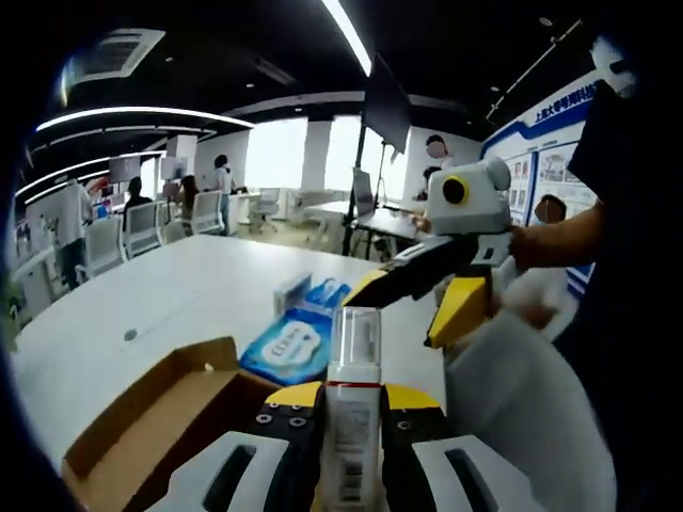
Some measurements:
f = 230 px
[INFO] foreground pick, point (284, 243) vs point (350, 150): point (284, 243)
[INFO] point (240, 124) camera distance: 386cm
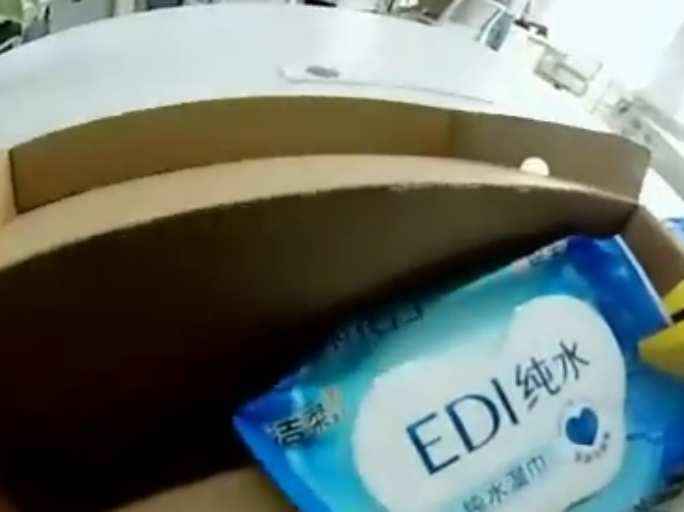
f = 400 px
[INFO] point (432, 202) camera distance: 11cm
